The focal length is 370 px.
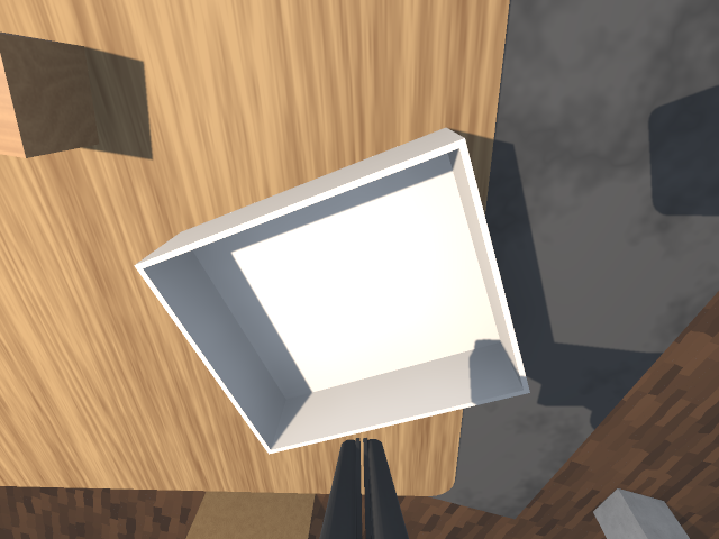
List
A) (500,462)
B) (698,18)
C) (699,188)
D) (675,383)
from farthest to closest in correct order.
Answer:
(675,383) > (500,462) > (699,188) > (698,18)

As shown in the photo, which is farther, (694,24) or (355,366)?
(355,366)

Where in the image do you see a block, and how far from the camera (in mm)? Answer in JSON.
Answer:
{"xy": [44, 97], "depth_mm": 129}

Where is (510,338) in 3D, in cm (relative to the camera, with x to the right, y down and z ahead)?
(6.1, 2.8, 14.8)

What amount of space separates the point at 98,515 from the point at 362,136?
2371 mm

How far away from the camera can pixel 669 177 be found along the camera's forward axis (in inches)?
6.06

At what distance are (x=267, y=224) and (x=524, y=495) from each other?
24.5 centimetres

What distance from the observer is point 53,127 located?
13.4cm

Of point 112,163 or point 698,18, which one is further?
point 112,163

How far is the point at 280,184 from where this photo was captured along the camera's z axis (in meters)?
0.162

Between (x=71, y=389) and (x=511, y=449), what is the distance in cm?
27.3

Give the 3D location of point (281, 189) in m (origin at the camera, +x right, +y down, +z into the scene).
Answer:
(-0.035, -0.036, 0.163)

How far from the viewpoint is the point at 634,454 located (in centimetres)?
139.4

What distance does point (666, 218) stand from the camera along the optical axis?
0.529 ft

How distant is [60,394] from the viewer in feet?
0.742

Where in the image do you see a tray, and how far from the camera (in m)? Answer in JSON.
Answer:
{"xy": [348, 298], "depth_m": 0.182}

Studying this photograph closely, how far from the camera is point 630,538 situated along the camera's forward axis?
1.368 meters

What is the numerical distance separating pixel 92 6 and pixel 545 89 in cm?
17.3

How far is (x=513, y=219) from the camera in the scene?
0.541 feet
